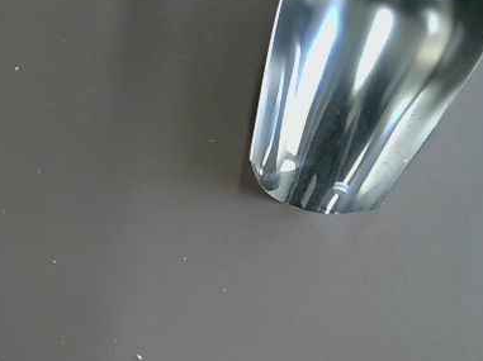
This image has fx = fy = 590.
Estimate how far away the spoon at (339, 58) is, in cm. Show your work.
Real span ~ 9.2 cm
Edges: (271, 45), (463, 84)
Span in the image = sqrt((463 - 271)**2 + (84 - 45)**2) = 196 px
Depth = focal length * real span / span in the image = 590 * 9.2 / 196 = 27.7 cm
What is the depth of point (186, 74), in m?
0.306
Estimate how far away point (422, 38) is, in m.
0.278
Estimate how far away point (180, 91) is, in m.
0.307
